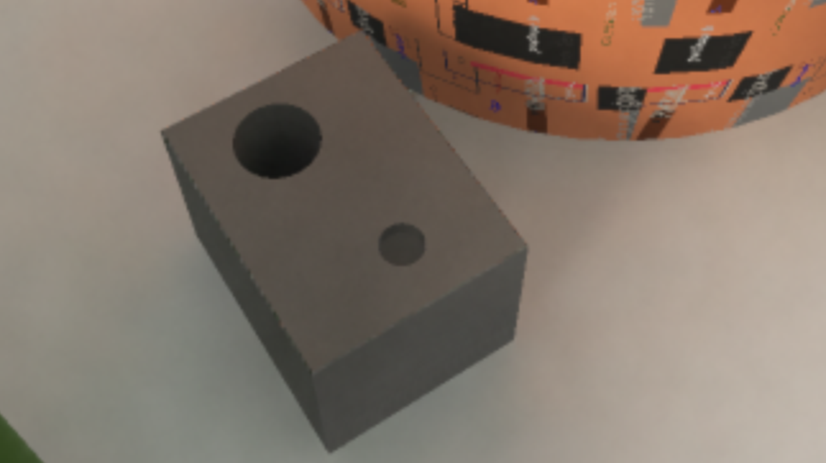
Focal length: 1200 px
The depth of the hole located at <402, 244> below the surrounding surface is 0.5cm.
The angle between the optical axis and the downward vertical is 28°.
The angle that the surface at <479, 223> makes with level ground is 0°.
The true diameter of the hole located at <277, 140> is 2.1cm.
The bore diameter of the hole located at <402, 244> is 1.1cm.
